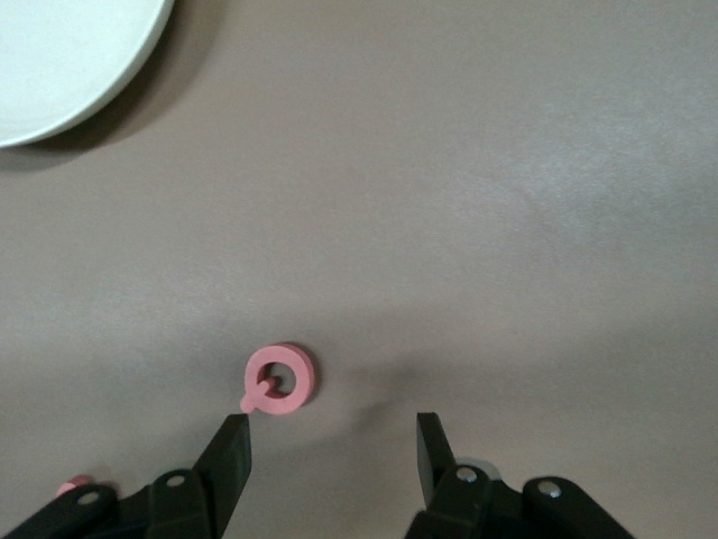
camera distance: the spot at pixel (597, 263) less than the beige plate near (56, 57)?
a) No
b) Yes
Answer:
b
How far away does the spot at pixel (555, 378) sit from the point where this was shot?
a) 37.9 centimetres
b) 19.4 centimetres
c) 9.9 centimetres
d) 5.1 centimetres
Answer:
b
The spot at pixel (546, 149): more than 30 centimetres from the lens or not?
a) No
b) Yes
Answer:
a
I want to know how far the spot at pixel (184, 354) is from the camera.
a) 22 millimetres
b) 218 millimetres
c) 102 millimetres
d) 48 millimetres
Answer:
b
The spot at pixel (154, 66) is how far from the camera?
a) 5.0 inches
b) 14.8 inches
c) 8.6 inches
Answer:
c
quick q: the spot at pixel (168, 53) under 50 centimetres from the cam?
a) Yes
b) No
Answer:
a
